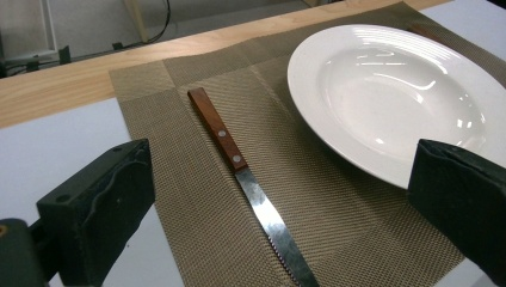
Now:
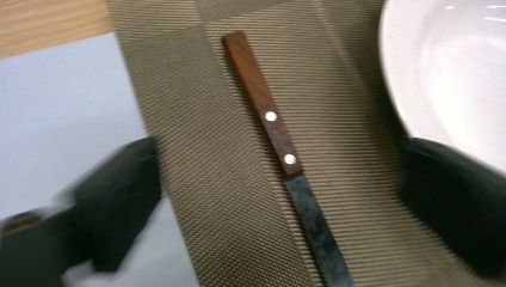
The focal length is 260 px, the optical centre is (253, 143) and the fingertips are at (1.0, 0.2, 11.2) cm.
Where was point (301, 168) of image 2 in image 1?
[245, 163]
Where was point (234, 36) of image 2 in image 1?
[196, 90]
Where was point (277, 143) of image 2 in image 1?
[227, 149]
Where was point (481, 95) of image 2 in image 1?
[373, 110]
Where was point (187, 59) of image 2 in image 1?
[165, 108]
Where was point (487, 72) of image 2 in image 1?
[376, 96]
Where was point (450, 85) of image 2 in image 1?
[351, 106]
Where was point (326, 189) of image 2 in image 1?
[269, 180]
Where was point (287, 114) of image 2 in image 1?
[236, 134]
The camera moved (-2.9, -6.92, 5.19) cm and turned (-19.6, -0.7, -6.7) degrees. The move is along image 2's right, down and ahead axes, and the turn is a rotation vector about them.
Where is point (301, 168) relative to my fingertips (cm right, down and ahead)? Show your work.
Same point in image 1: (245, 163)
Lens distortion: small
Without the rotation = (245, 163) rotated by (19.6, 0.7, 6.7) degrees = (251, 72)
Parallax in y = 72 − 168 = -96 px
Pixels from centre = 72 − 143 = -71 px
Depth = (focal length × move down − pixels from centre × move ahead) / parallax = (260 × (-6.92) − (-71) × 5.19) / (-96) = (-1799.2 − (-368.49)) / (-96) = -1430.71 / (-96) = 14.9 cm
Right of the camera = (x − centre x) × depth / focal length = (301 − 253) × 14.9 / 260 = 2.8 cm
Down from the camera = (y − centre y) × depth / focal length = (168 − 143) × 14.9 / 260 = 1.4 cm
From the fingertips = (right, down, depth) − fingertips = (2.8, 1.4, 14.9) − (1.0, 0.2, 11.2) = (1.8, 1.2, 3.7) cm
Between the fingers? no
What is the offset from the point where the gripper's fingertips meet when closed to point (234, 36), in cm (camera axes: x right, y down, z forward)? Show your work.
Same point in image 1: (196, 90)
Lens distortion: small
Without the rotation = (196, 90) rotated by (19.6, 0.7, 6.7) degrees = (204, -21)
Parallax in y = -21 − 36 = -57 px
Pixels from centre = -21 − 143 = -164 px
Depth = (focal length × move down − pixels from centre × move ahead) / parallax = (260 × (-6.92) − (-164) × 5.19) / (-57) = (-1799.2 − (-851.16)) / (-57) = -948.04 / (-57) = 16.6 cm
Right of the camera = (x − centre x) × depth / focal length = (234 − 253) × 16.6 / 260 = -1.2 cm
Down from the camera = (y − centre y) × depth / focal length = (36 − 143) × 16.6 / 260 = -6.8 cm
From the fingertips = (right, down, depth) − fingertips = (-1.2, -6.8, 16.6) − (1.0, 0.2, 11.2) = (-2.2, -7.0, 5.4) cm
Between the fingers? no
